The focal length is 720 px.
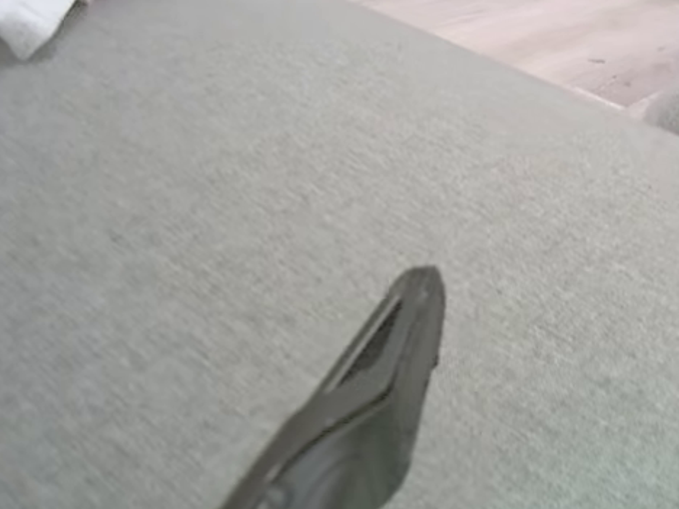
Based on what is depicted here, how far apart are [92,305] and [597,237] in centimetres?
13.5

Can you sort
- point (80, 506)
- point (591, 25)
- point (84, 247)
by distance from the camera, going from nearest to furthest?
point (80, 506) → point (84, 247) → point (591, 25)

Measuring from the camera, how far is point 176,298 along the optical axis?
19.4cm

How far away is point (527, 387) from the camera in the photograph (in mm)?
162

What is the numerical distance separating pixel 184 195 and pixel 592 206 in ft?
0.408

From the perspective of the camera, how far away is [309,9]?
385 mm

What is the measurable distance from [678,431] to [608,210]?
0.095 metres

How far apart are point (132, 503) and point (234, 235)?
0.268 ft

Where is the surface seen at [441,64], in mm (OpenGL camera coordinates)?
(47, 90, -340)

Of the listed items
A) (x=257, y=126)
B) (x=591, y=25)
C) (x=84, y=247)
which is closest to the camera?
(x=84, y=247)

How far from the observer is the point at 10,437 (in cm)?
16.4

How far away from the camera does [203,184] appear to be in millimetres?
234

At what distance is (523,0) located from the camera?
1.590 m

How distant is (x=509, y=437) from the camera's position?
5.97 inches

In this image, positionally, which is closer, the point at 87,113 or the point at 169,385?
the point at 169,385

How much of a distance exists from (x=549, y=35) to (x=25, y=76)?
1.299 meters

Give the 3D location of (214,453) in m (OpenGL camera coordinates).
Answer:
(-0.023, -0.039, -0.156)

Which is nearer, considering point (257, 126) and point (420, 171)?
point (420, 171)

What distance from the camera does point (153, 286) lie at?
197 millimetres

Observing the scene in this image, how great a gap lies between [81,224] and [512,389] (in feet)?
0.411

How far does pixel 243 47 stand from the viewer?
330 mm

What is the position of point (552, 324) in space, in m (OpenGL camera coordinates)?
(0.053, -0.018, -0.179)

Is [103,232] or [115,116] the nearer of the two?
[103,232]
